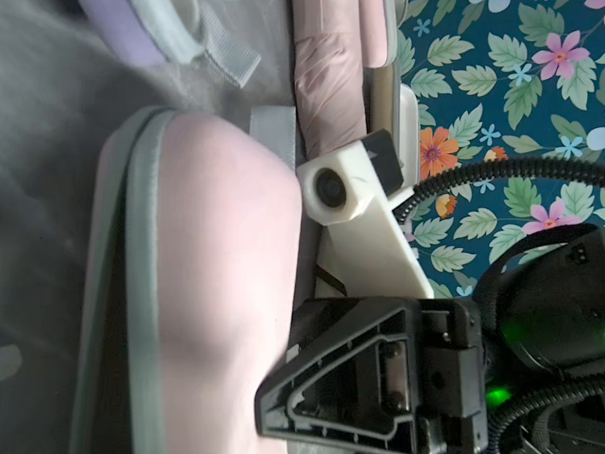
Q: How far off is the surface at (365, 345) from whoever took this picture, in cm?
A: 15.7
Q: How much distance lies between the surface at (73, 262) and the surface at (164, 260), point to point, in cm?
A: 4.0
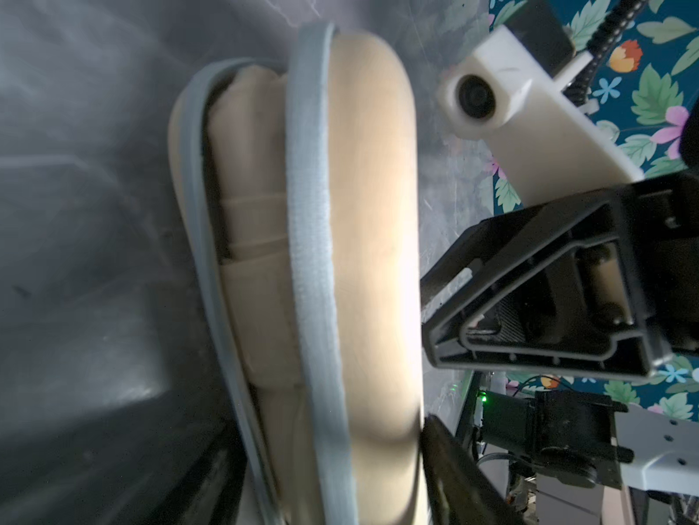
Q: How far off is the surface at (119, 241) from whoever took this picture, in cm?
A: 7.1
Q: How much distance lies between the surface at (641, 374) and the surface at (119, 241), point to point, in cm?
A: 16.0
